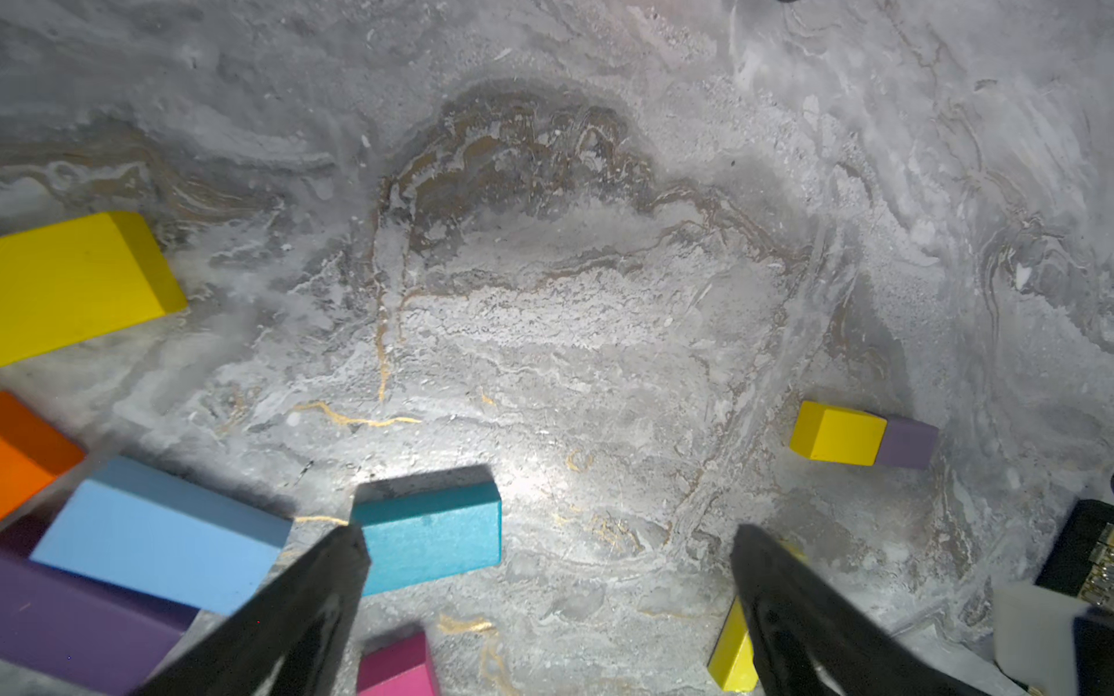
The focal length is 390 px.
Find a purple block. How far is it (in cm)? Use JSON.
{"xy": [911, 436], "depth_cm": 25.5}
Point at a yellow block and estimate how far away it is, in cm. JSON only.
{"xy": [87, 281], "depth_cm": 10.9}
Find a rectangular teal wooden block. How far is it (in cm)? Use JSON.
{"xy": [431, 535], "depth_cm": 15.7}
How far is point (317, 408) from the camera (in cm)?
14.9
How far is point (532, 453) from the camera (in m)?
0.183
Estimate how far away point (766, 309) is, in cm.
21.5
